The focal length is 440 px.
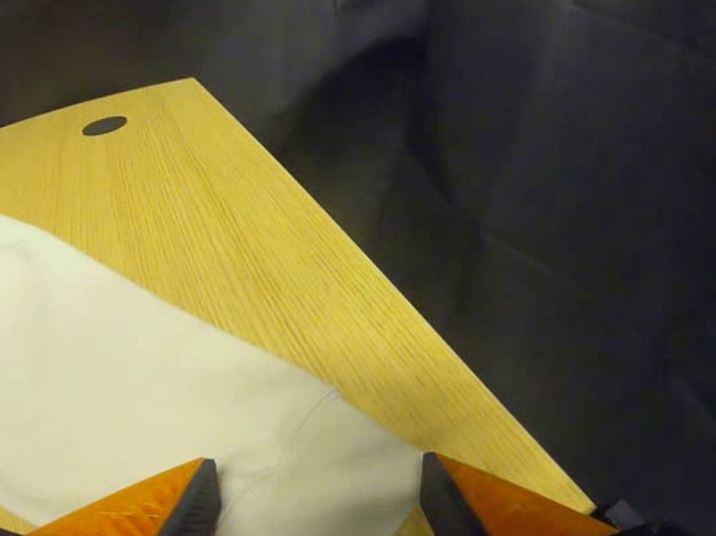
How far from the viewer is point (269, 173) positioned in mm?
340

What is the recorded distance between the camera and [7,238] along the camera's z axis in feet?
0.767

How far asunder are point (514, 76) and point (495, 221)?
233mm

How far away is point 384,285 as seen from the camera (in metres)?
0.246

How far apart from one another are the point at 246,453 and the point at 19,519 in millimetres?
113

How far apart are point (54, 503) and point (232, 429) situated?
0.090 m

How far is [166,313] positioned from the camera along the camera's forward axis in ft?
0.674

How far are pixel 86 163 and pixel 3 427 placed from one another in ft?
0.998

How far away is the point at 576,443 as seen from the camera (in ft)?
1.838

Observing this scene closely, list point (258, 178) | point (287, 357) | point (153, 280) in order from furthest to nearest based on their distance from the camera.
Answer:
point (258, 178) → point (153, 280) → point (287, 357)

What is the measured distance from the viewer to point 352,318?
0.224m

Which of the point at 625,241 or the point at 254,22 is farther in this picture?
the point at 254,22

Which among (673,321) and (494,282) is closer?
(673,321)

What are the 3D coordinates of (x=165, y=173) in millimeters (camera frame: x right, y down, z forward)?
(-162, -93, 331)

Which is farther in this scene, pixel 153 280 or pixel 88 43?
pixel 88 43

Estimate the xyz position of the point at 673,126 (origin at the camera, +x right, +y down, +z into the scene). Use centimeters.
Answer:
(34.2, -17.1, 34.4)

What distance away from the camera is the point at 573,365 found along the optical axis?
54.6cm

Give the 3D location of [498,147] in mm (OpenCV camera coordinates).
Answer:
(195, -186, 548)

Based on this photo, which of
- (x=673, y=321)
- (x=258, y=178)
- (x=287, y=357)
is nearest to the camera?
(x=287, y=357)

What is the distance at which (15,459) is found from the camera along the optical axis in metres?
0.127

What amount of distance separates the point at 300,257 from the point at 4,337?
18.6 centimetres

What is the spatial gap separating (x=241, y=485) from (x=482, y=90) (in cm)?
58.5

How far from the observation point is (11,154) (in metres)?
0.366
